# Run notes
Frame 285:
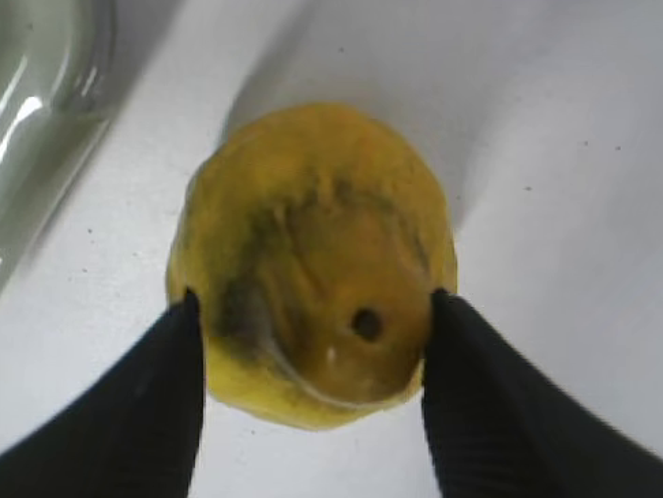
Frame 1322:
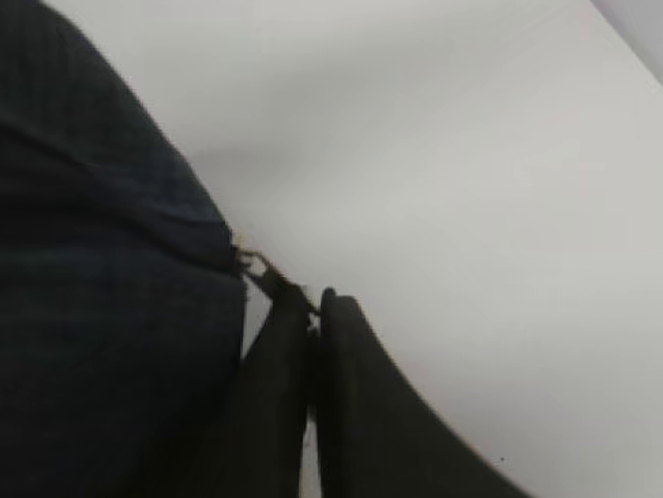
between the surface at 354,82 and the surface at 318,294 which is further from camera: surface at 354,82
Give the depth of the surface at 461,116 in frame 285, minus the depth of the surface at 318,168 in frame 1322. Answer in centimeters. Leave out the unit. -9.1
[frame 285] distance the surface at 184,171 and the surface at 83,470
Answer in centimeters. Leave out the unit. 12.6
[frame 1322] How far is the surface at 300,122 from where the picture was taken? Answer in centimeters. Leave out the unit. 28.1
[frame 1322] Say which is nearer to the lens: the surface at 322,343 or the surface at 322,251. surface at 322,343
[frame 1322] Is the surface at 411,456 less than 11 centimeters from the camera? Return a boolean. True
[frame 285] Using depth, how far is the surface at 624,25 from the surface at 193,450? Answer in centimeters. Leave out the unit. 14.7
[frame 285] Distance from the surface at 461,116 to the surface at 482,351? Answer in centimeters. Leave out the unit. 10.0
